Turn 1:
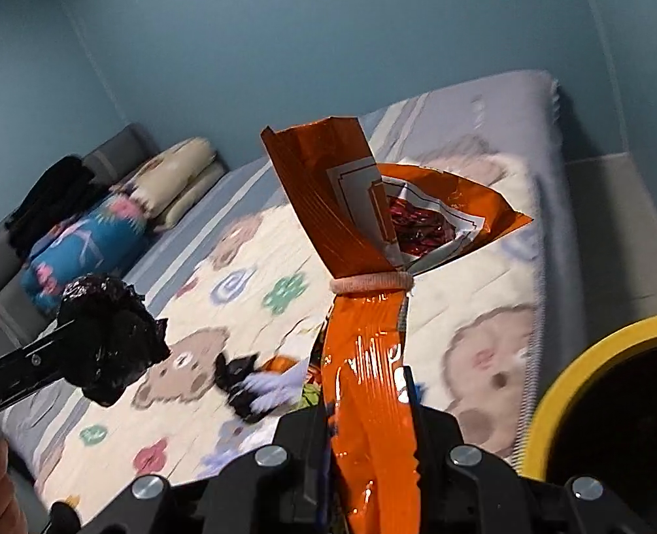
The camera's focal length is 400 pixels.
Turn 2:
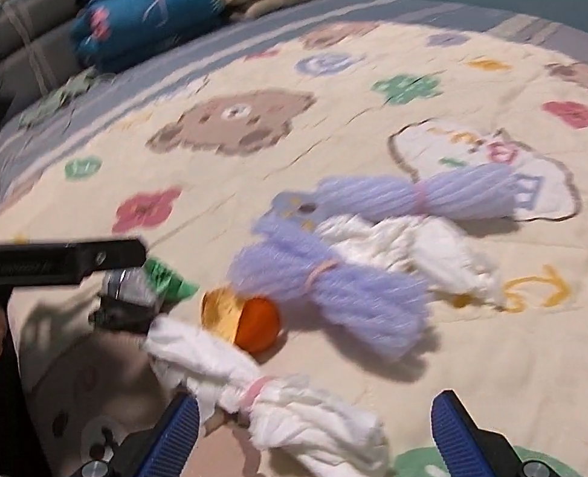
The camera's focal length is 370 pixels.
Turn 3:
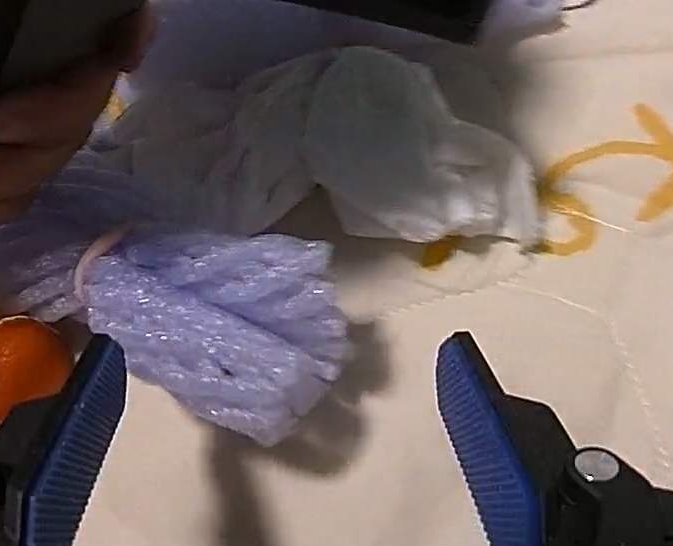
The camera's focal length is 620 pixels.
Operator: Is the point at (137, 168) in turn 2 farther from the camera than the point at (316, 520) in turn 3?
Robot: yes
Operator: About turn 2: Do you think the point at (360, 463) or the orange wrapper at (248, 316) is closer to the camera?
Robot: point at (360, 463)
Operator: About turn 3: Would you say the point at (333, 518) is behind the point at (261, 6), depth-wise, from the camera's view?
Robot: no
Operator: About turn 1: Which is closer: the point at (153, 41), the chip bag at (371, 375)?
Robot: chip bag at (371, 375)
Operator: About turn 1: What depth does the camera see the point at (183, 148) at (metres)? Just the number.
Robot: 2.109
